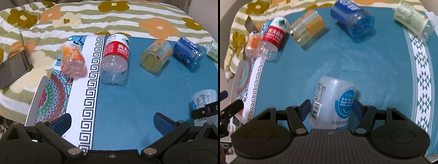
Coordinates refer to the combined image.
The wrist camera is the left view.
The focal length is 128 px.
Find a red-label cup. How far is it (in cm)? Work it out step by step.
Position in the image: (115, 59)
Edge pixels: (101, 57), (128, 60)
Apparent size = √((128 − 101)² + (60 − 57)²) = 27 px
Physical size ≈ 6.0 cm
Depth = focal length × physical size ÷ apparent size = 128 × 6.0 ÷ 27 = 28.4 cm
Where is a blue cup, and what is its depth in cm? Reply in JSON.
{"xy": [188, 52], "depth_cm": 29.4}
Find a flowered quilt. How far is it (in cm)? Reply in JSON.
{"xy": [98, 15], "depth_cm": 86.0}
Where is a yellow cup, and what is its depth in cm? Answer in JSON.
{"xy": [156, 55], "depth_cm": 26.7}
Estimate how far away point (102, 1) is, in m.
1.002
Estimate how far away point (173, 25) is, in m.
0.794
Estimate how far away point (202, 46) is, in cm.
40.0
